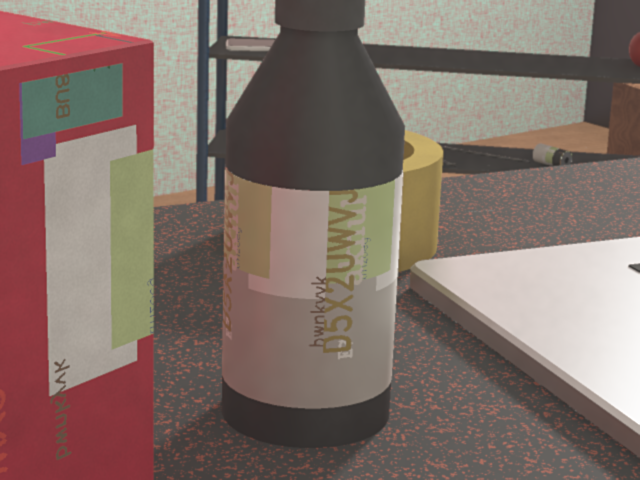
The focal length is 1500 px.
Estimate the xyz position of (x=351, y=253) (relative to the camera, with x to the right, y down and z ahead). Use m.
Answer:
(0.010, 0.004, 0.494)

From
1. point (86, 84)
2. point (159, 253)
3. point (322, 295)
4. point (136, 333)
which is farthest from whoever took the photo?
point (159, 253)

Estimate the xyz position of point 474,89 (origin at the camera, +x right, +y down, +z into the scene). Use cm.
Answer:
(43.0, -41.9, 416.2)

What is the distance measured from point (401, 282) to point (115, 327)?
0.266 metres

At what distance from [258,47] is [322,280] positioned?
2126 millimetres

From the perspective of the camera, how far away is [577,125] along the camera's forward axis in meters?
4.434

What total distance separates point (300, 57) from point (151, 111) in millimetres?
80

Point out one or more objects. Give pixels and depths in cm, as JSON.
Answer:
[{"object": "bottle", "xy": [311, 236], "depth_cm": 48.9}]

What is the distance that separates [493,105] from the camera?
422.6cm

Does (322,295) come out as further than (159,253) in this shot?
No

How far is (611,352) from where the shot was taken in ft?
1.883

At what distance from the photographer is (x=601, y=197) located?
2.688 feet

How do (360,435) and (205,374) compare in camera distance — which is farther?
(205,374)

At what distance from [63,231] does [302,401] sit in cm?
13.4

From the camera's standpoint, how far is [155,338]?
23.73 inches

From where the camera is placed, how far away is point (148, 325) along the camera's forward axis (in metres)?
0.440

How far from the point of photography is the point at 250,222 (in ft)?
1.628

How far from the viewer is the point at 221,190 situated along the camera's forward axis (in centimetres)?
280.6
